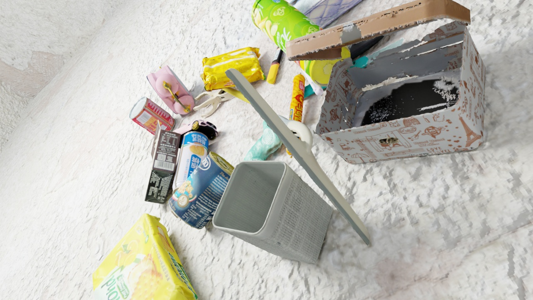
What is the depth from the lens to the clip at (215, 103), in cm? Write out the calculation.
Edges: (195, 110), (222, 89)
Real span parallel to the image plane ≈ 7.8 cm
Apparent span = √((222 - 195)² + (110 - 89)²) = 34 px
Focal length ≈ 380 px
Distance = focal length · real span / apparent span = 380 · 7.8 / 34 = 87.2 cm
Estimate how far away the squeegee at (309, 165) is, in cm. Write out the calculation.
Edges: (228, 68), (370, 241)
Real span parallel to the image plane ≈ 29.7 cm
Apparent span = √((370 - 228)² + (241 - 68)²) = 224 px
Distance = focal length · real span / apparent span = 380 · 29.7 / 224 = 50.4 cm
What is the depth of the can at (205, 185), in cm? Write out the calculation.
Edges: (225, 160), (182, 220)
Real span parallel to the image plane ≈ 12.3 cm
Apparent span = √((225 - 182)² + (220 - 160)²) = 74 px
Distance = focal length · real span / apparent span = 380 · 12.3 / 74 = 63.2 cm
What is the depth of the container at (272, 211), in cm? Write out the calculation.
Edges: (225, 187), (326, 233)
Real span parallel to the image plane ≈ 13.6 cm
Apparent span = √((326 - 225)² + (233 - 187)²) = 111 px
Distance = focal length · real span / apparent span = 380 · 13.6 / 111 = 46.6 cm
